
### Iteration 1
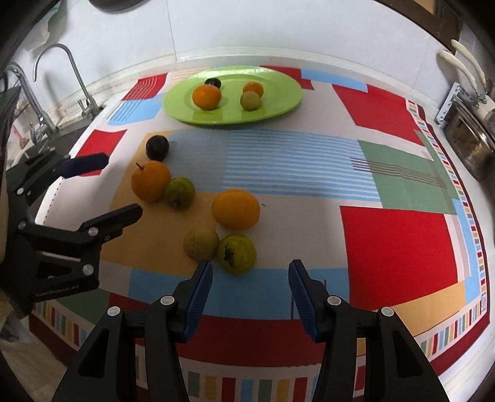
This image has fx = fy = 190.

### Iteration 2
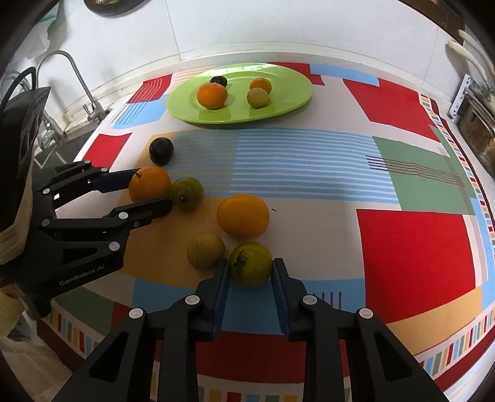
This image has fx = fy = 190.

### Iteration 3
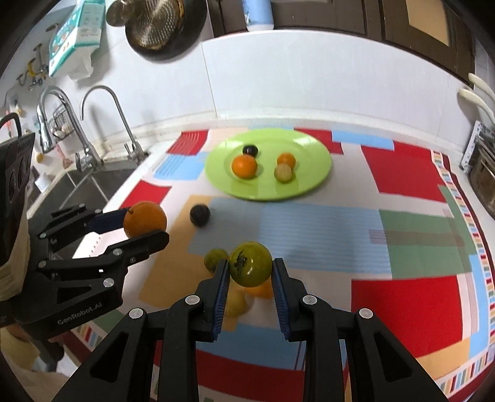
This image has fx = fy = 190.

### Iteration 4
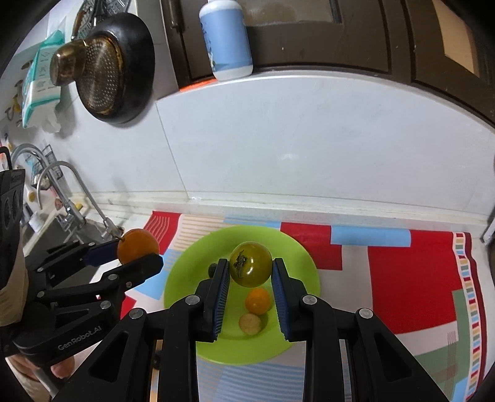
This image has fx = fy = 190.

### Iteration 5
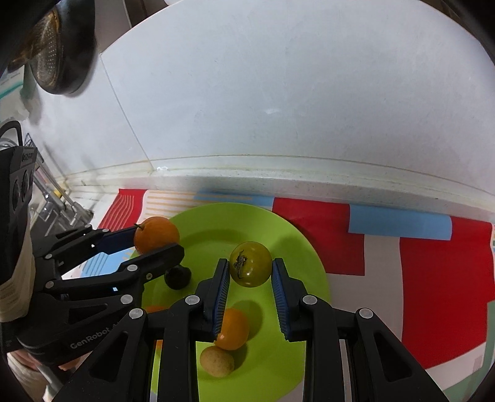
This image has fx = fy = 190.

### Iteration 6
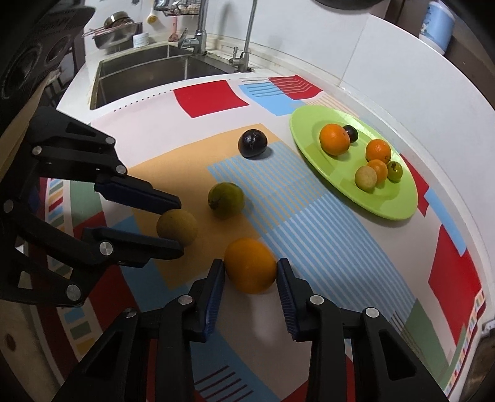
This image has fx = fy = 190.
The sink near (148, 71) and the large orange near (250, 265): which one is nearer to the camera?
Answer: large orange
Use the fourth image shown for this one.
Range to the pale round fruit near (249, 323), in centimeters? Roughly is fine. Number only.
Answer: 19
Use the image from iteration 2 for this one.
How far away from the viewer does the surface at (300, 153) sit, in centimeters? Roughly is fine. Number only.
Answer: 18
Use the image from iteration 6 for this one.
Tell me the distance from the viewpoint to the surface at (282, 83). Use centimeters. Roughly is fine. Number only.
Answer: 32
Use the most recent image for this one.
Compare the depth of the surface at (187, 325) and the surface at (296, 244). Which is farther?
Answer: surface at (296, 244)
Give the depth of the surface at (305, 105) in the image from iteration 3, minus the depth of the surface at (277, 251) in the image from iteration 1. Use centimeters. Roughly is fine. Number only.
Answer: 21
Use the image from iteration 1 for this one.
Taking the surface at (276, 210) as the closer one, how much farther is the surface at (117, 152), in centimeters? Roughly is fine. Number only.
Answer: 5
